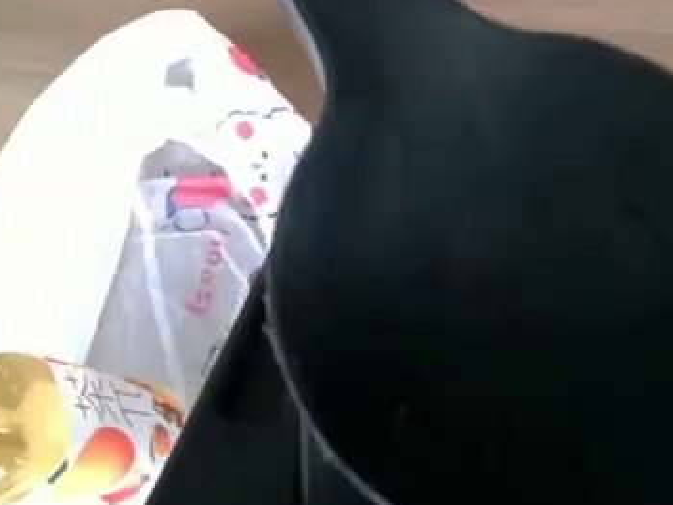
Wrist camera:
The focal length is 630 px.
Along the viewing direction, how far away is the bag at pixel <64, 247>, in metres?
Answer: Around 0.430m.
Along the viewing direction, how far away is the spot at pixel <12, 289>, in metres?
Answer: Around 0.411m.
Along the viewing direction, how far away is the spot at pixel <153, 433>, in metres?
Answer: Around 0.338m.
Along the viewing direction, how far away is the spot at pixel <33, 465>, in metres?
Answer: Around 0.266m.
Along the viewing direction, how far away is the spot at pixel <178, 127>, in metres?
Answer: Around 0.440m.
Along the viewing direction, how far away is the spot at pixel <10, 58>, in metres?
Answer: Around 0.588m.
